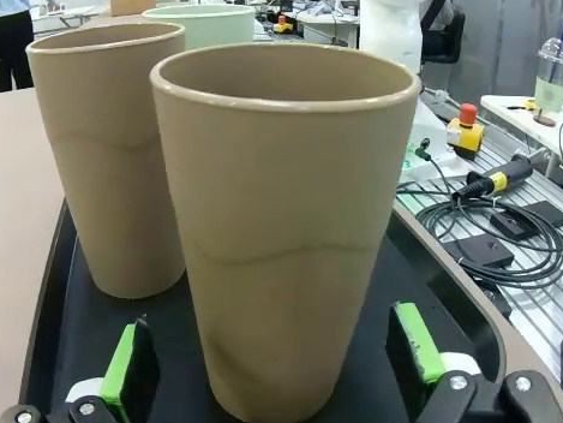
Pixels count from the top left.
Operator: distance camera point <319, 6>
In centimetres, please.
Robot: 216 centimetres
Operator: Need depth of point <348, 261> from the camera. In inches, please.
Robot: 5 inches
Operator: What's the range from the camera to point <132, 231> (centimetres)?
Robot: 23 centimetres
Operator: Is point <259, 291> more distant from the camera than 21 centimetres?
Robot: no
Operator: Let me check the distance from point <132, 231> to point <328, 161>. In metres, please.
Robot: 0.16 metres
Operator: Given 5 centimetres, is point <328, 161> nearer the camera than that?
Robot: no
